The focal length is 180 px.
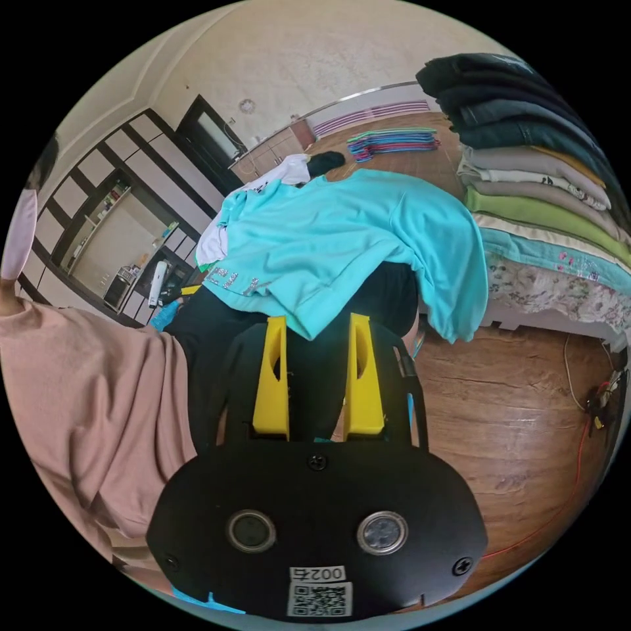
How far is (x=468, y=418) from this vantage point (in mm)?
538

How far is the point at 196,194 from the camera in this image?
2624 millimetres

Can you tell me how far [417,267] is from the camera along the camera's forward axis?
1.217ft

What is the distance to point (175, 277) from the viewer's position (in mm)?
2848

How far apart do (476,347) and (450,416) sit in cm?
32.8

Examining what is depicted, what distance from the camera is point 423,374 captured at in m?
0.715

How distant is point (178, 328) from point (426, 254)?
61.7cm

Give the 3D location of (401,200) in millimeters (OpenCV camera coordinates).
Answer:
(188, -266, 337)

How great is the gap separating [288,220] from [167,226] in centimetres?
391.2

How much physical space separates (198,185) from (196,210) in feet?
1.726

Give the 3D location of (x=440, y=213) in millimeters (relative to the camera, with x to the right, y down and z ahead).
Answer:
(267, -229, 309)

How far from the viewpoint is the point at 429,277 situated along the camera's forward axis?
1.345ft

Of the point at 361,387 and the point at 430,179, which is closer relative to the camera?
the point at 361,387

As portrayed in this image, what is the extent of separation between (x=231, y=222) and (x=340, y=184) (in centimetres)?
45.1

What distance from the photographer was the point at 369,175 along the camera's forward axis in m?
0.455

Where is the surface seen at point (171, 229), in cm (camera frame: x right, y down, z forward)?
(-270.7, -166.8, 252.8)

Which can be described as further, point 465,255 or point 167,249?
point 167,249

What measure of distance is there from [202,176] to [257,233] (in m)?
3.874

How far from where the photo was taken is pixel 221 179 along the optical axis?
2768 mm

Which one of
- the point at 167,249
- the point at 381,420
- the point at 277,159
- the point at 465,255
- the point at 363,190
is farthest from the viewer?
the point at 167,249

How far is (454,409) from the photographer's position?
23.06 inches

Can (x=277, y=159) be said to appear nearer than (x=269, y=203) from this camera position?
No

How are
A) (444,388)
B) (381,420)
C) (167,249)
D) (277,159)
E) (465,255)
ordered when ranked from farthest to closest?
(167,249)
(277,159)
(444,388)
(465,255)
(381,420)
